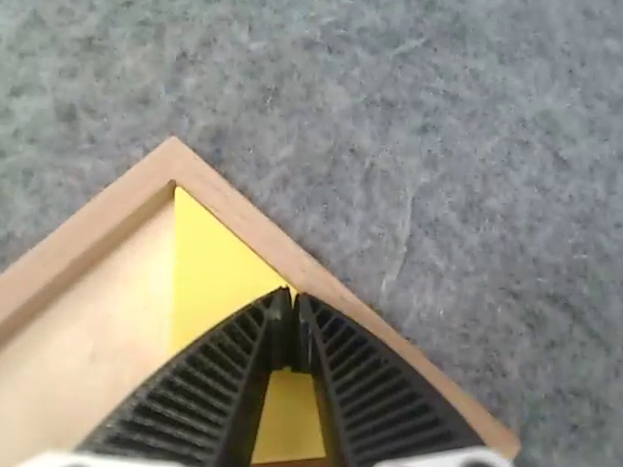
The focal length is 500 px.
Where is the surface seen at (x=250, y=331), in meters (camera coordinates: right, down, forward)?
(-0.014, 0.022, 0.115)

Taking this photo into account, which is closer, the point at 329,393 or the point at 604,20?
the point at 329,393

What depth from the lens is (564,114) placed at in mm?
170

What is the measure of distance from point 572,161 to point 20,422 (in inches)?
6.87

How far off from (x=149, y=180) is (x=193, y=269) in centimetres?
2.7

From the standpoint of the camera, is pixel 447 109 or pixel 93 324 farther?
pixel 447 109

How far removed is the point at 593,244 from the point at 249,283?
0.347ft

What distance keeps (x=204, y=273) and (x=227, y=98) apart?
0.06 m

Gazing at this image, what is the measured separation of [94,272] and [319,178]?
68 mm

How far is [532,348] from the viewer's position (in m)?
0.14

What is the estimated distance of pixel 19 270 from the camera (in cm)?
12.8

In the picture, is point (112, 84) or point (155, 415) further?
point (112, 84)

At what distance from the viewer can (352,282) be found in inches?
5.68

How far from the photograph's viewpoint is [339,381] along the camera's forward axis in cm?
9.6

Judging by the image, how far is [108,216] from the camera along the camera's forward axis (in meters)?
0.13

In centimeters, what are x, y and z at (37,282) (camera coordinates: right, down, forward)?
(-6.8, 1.2, 12.7)

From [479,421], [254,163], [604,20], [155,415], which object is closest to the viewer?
[155,415]

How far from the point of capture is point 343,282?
14.4 centimetres

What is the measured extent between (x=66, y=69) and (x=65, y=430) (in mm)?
103

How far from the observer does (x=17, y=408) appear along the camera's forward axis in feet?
0.41

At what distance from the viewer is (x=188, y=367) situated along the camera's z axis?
0.10m

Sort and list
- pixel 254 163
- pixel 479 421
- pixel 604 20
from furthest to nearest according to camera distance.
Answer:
pixel 604 20 > pixel 254 163 > pixel 479 421

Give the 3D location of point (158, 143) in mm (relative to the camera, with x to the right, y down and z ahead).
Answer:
(-45, -27, 150)
